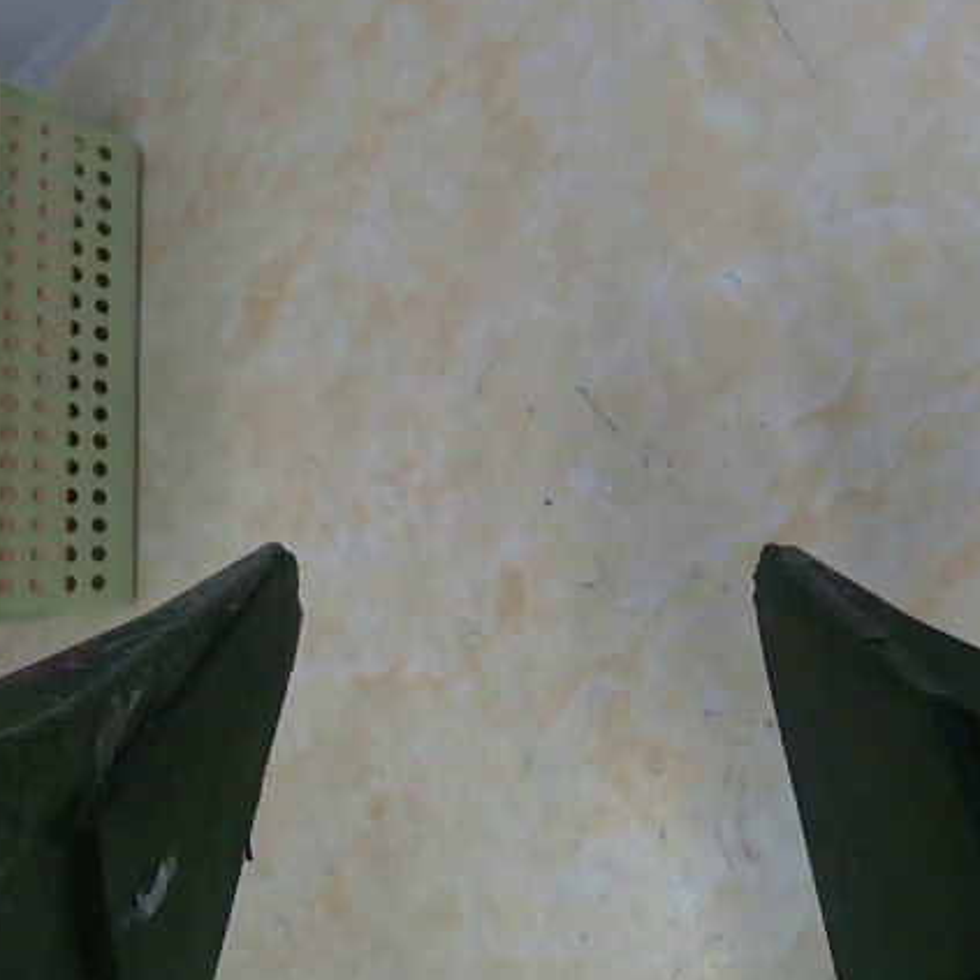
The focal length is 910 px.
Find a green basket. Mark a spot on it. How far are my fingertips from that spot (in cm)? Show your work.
Where the fingertips would meet: at (533, 562), depth: about 14.9 cm
Green basket: at (63, 239), depth: about 47.4 cm
Ahead = object depth - fingertip depth = 47.4 - 14.9 = 32.5 cm
Right of the fingertips: about -25.5 cm
Down from the fingertips: about -12.5 cm
Total distance = sqrt(ahead^2 + right^2 + down^2) = sqrt(32.5^2 + (-25.5)^2 + (-12.5)^2) = 43.2 cm
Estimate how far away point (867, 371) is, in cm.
27.0
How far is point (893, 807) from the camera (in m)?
0.09
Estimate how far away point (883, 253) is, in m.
0.27
